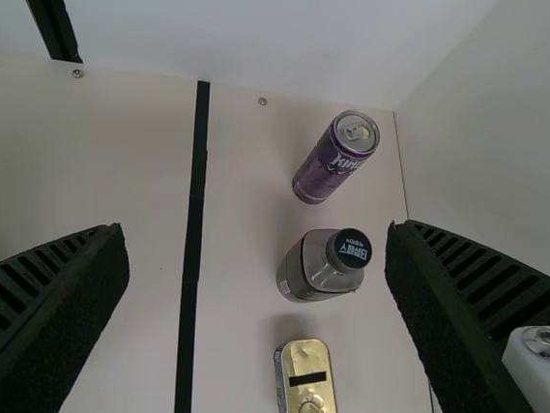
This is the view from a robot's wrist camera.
(1) Depth reading at the black cap at (352, 248)? Use a full sentence.
Solution: Relative to the camera, the black cap at (352, 248) sits at a depth of 343 mm.
(2) How far does the surface at (129, 218) lie from the point of view of this shot? Use a full sentence.
Solution: The camera is separated from the surface at (129, 218) by 467 mm.
(3) Need depth of the surface at (272, 61) from the camera. Use a full sentence.
Solution: Along the camera's viewing axis, the surface at (272, 61) is 526 mm out.
(4) What distance is the surface at (200, 54) from the camera at? Use a full sentence.
Solution: The surface at (200, 54) has a depth from the camera of 514 mm.
(5) Between the surface at (272, 61) and the black cap at (352, 248), what's the distance? Use a full sentence.
Solution: In the real scene, the surface at (272, 61) and the black cap at (352, 248) are separated by 309 mm, point to point.
(6) Tell me how far into the scene the surface at (267, 225) sits, measured from the camera. Use a full sentence.
Solution: Relative to the camera, the surface at (267, 225) sits at a depth of 508 mm.
(7) How far does the camera sit from the surface at (235, 189)? Use a full sentence.
Solution: Relative to the camera, the surface at (235, 189) sits at a depth of 515 mm.
